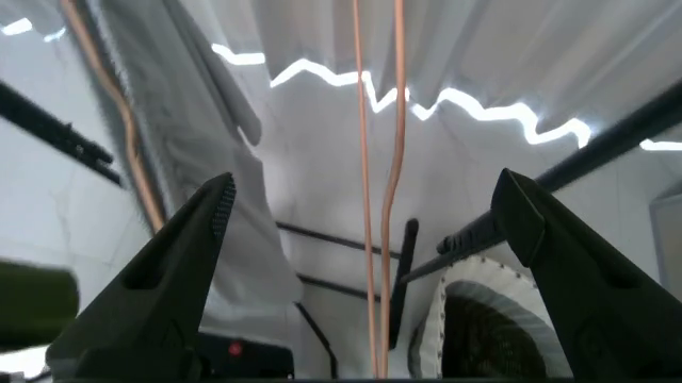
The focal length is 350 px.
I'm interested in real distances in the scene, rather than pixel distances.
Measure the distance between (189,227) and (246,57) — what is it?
135.7 centimetres

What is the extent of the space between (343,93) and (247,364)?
0.963 m

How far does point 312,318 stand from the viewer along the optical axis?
1069mm

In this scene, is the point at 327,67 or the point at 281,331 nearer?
the point at 281,331

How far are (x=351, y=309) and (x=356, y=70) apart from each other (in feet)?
2.790

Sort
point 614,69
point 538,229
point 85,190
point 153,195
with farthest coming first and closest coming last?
point 85,190
point 614,69
point 153,195
point 538,229

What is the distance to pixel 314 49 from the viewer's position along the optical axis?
1.262 meters

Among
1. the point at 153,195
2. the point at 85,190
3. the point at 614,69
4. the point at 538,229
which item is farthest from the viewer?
the point at 85,190

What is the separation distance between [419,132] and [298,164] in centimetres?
44.8

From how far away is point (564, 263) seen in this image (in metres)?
0.107

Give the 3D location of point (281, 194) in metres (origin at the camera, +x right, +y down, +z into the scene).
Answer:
(-0.196, 0.012, 1.189)

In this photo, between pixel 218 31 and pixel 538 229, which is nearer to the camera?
pixel 538 229

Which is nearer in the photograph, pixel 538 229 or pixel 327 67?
pixel 538 229

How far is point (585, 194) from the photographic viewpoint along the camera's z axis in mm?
1199

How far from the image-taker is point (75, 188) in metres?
1.176

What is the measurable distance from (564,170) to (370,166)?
3.064ft

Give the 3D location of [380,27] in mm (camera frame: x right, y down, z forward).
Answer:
(123, -481, 1014)

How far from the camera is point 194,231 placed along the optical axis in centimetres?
11.3

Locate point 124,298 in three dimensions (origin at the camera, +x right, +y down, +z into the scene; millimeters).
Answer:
(-56, 28, 89)

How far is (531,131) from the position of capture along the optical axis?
4.106 feet

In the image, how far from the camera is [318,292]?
3.565 ft

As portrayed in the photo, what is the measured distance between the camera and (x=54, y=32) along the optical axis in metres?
1.354

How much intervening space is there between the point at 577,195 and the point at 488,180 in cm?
31.2
